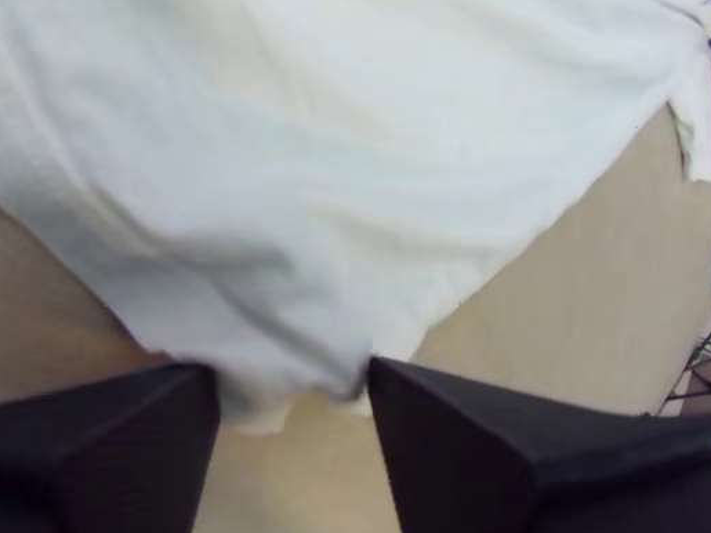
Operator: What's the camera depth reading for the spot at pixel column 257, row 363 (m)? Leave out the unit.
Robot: 0.116
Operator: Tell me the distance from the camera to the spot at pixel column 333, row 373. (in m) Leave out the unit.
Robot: 0.128
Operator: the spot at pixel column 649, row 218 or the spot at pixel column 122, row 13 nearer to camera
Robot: spot at pixel column 122, row 13
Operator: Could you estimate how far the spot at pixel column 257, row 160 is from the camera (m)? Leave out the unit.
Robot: 0.114
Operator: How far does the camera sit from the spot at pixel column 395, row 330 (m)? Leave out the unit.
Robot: 0.150
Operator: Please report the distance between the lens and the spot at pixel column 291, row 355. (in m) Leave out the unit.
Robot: 0.121
